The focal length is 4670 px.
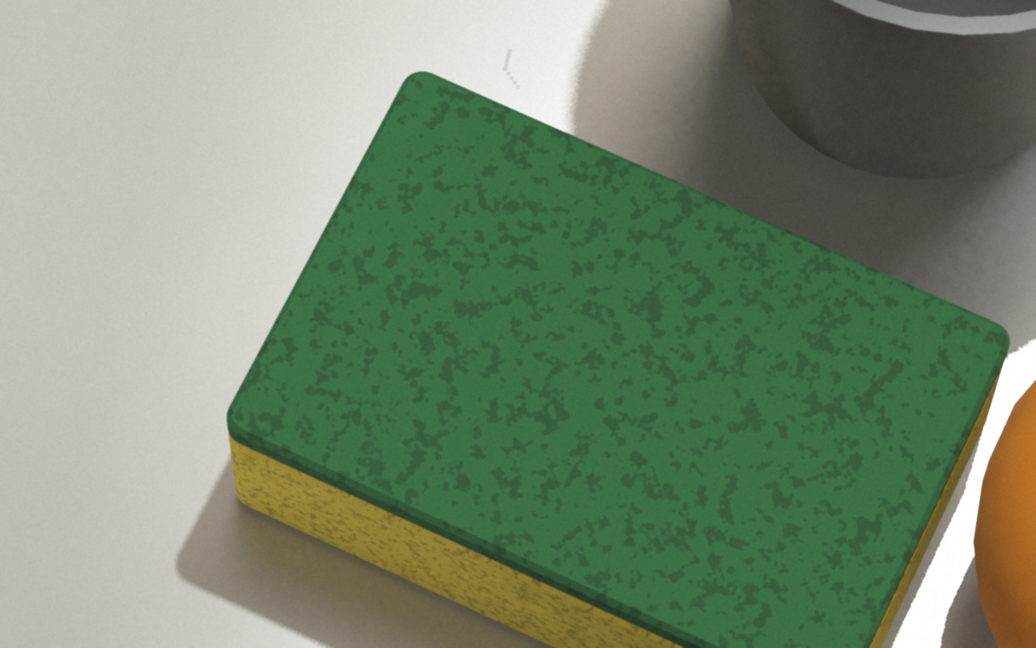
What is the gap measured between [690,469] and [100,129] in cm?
13.2

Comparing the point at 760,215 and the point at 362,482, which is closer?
the point at 362,482

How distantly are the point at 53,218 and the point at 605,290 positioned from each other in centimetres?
10.6

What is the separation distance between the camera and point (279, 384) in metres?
0.762

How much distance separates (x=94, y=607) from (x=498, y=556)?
0.252 feet

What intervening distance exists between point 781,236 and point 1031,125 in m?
0.057

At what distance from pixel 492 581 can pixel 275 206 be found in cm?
8.7

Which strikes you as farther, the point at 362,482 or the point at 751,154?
the point at 751,154

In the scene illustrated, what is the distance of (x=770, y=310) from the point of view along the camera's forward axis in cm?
76.8

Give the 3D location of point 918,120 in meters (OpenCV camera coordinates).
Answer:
(0.067, -0.034, 0.781)

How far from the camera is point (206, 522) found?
79.3cm

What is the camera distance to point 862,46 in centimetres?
74.8

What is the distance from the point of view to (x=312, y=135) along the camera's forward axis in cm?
82.0

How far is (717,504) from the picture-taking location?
0.756 meters

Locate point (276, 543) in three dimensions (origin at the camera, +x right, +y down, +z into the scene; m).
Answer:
(-0.041, 0.037, 0.792)

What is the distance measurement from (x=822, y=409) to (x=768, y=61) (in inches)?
2.62

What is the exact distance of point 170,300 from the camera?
808mm

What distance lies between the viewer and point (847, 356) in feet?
2.510

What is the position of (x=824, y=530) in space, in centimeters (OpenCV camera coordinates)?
(4.9, 3.3, 75.4)

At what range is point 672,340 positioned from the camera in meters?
0.766

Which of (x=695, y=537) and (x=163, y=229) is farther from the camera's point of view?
(x=163, y=229)
